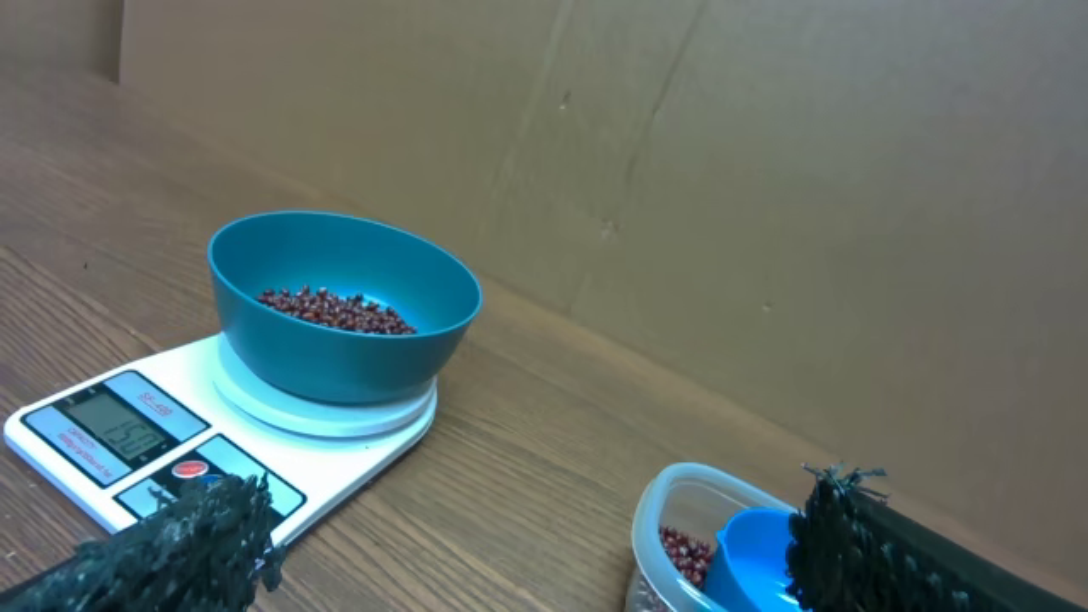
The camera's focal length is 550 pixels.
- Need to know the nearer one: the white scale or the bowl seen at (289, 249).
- It looks like the white scale is nearer.
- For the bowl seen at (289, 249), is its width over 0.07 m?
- Yes
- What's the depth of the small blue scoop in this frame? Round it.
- The depth is 0.31 m.
